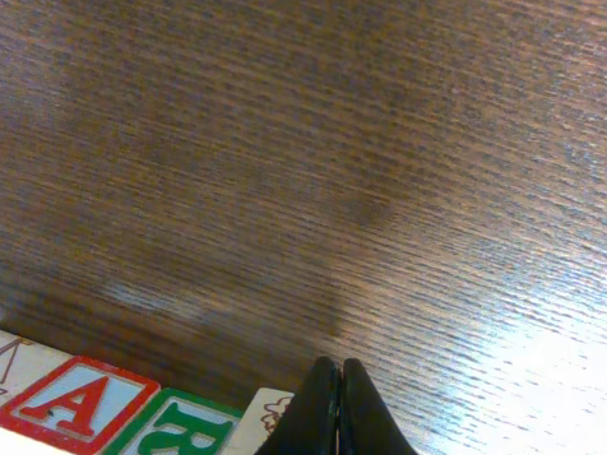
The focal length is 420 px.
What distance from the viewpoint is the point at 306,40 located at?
0.092 m

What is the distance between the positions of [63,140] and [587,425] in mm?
154

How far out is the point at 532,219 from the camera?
3.47 inches

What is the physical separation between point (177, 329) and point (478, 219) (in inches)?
3.43

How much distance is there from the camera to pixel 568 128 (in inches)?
3.21

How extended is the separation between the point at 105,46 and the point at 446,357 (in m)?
0.115

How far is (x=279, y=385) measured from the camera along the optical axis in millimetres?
117

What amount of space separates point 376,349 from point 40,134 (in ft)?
0.351

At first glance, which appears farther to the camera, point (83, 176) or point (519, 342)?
point (83, 176)

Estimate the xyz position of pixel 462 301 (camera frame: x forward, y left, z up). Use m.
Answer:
(0.097, -0.038, -0.018)

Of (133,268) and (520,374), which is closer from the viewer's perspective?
(520,374)

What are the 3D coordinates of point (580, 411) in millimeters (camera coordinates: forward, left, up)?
(96, -68, -45)

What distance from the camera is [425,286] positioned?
0.099 metres

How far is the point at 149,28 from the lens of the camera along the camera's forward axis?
10.1 centimetres

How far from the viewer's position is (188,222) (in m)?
0.112

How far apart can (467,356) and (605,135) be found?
59 millimetres

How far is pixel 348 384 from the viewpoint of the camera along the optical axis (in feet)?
0.255

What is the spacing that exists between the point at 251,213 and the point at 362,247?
0.029 meters

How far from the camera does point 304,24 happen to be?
0.091 m

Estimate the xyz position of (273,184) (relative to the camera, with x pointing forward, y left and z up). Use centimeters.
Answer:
(10.2, 0.7, 1.1)
